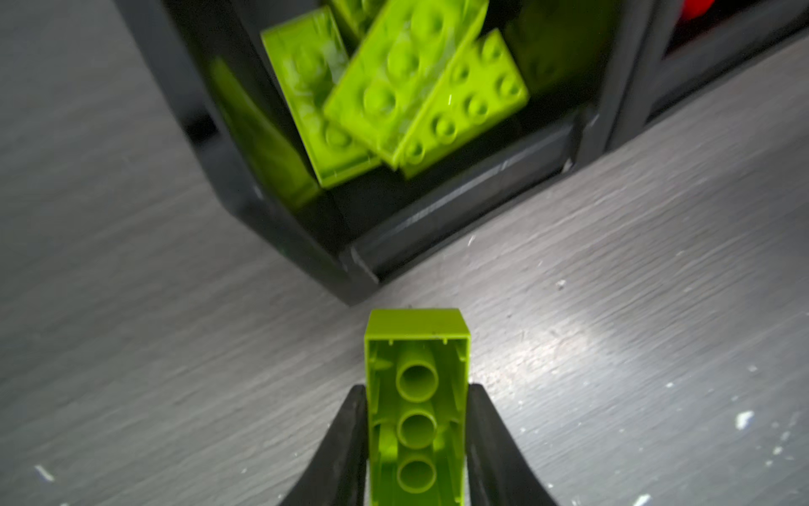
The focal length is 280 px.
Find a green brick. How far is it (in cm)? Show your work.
Location: (419, 32)
Edge pixels: (366, 36), (437, 81)
Apparent span = sqrt((437 - 366)**2 + (81 - 36)**2) = 84 px
True span ~ 3.0 cm
Distance from the camera = focal length * true span / apparent span = 280 * 3.0 / 84 = 10.0 cm
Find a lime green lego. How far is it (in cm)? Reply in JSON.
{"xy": [428, 334], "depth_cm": 8.4}
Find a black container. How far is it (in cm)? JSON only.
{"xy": [366, 245], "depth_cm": 9.8}
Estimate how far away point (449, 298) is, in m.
0.147
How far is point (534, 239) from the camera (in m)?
0.148
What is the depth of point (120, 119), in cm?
13.5
